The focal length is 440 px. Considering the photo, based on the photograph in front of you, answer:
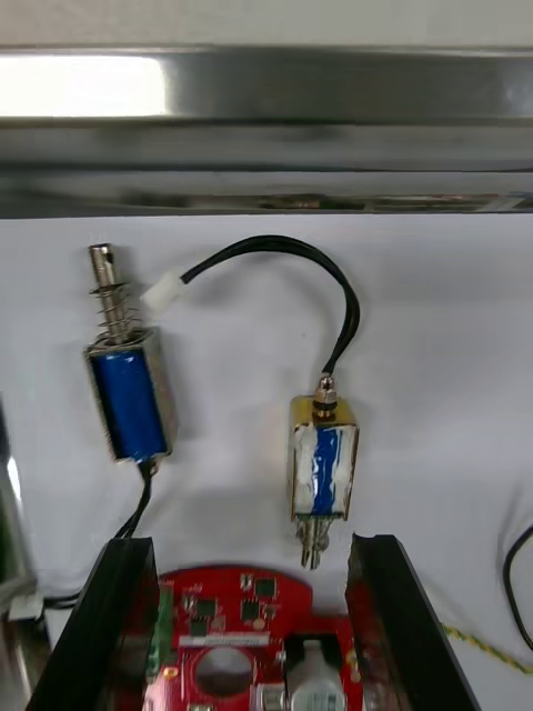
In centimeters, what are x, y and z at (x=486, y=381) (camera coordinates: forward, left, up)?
(11.9, -6.3, -1.0)

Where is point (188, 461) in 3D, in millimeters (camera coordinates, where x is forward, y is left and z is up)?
(122, 19, -33)

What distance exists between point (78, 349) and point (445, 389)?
9.8 cm

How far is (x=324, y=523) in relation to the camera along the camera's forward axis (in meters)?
0.119

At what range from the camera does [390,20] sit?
0.095m

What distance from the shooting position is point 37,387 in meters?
0.113

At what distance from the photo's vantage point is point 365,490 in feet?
0.418

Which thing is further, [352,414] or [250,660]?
[250,660]

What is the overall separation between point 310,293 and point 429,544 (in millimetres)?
89

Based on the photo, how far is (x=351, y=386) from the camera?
0.385ft

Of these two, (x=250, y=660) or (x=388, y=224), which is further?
(x=250, y=660)

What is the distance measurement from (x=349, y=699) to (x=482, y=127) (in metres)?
0.166

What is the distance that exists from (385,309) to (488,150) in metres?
0.042

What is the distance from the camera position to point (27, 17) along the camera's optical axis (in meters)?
0.092

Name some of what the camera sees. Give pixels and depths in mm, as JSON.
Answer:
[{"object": "metal tray", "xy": [90, 87], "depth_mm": 68}]

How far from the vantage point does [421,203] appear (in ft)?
0.338

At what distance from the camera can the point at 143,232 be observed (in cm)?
10.3
